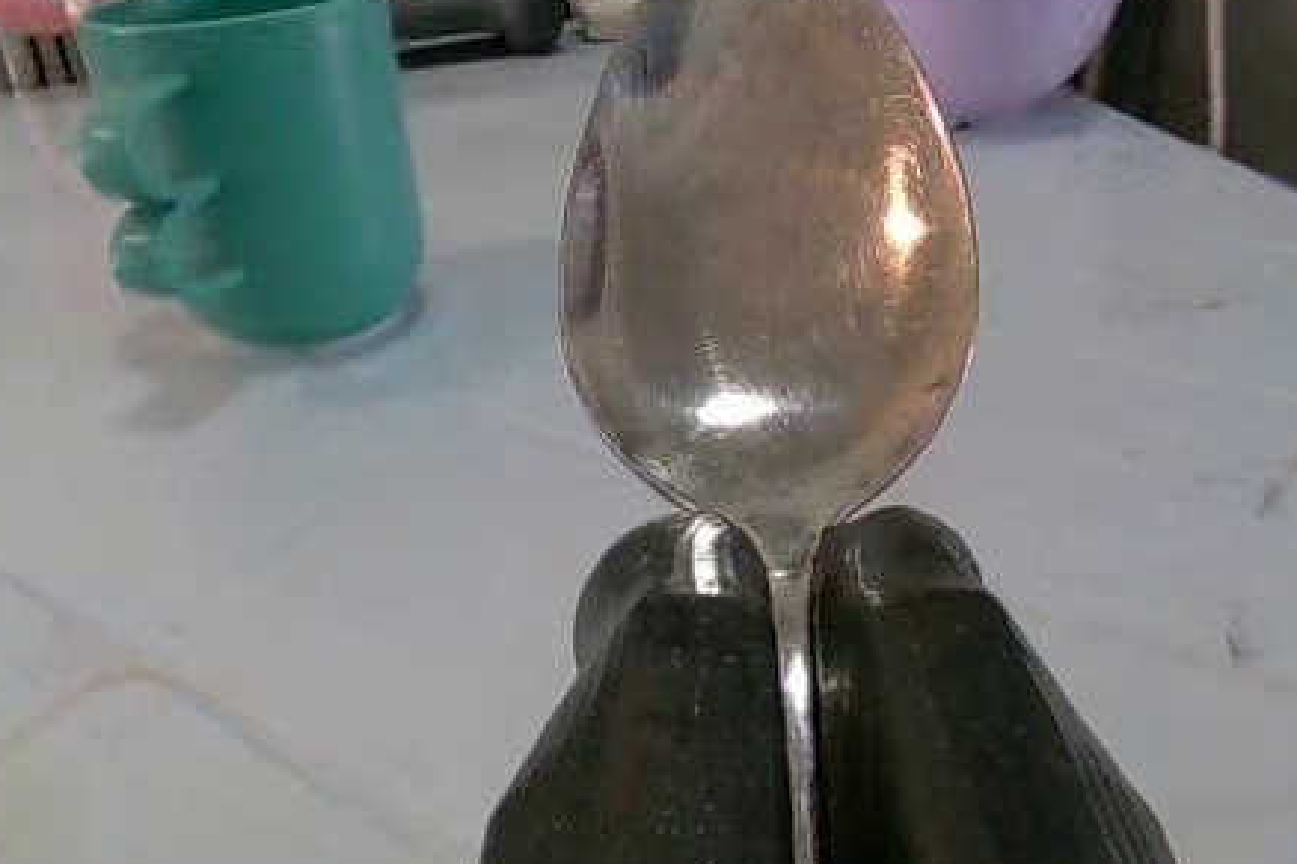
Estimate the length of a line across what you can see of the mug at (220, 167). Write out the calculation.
Physical size ≈ 8.4 cm
Endpoints: (97, 187), (405, 139)
Size in the image = √((405 - 97)² + (187 - 139)²) = 312 px
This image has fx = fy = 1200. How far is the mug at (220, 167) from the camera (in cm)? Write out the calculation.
Distance = focal length · physical size / size in the image = 1200 · 8.4 / 312 = 32.3 cm
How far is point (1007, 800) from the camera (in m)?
0.062
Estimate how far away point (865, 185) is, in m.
0.112
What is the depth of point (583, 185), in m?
0.122
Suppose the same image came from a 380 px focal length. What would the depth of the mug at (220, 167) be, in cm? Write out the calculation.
Distance = focal length · physical size / size in the image = 380 · 8.4 / 312 = 10.2 cm
